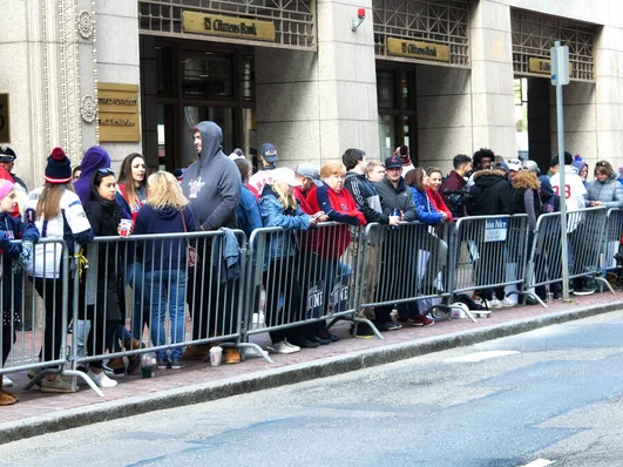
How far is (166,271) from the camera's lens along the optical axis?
10517 mm

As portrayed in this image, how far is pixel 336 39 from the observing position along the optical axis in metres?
20.1

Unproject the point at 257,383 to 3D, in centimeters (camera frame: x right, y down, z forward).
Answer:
(-41, 114, 1035)

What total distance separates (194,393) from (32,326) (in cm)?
125

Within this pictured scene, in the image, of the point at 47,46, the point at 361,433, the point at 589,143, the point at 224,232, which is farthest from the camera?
the point at 589,143

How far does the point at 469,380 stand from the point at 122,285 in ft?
9.08

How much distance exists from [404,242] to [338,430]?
536 centimetres

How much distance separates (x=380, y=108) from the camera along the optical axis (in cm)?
2534

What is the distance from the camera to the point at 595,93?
2930cm

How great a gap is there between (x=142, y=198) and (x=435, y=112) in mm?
13215

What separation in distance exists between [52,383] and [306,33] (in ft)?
36.8

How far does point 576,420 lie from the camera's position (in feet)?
27.7

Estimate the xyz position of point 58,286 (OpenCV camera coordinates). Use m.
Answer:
(-1.81, 0.38, 9.66)

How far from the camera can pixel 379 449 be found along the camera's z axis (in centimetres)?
771

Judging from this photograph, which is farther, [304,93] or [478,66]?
[478,66]

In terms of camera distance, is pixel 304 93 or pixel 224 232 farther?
pixel 304 93

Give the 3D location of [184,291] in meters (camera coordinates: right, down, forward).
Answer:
(-1.00, 0.46, 10.67)

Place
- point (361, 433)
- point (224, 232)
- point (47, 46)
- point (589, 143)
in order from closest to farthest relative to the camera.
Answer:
point (361, 433), point (224, 232), point (47, 46), point (589, 143)

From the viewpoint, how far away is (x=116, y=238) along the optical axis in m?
9.98

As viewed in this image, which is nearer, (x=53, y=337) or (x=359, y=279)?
(x=53, y=337)

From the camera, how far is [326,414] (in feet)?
29.8

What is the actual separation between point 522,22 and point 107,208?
17444mm

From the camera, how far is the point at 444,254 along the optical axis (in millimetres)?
14235
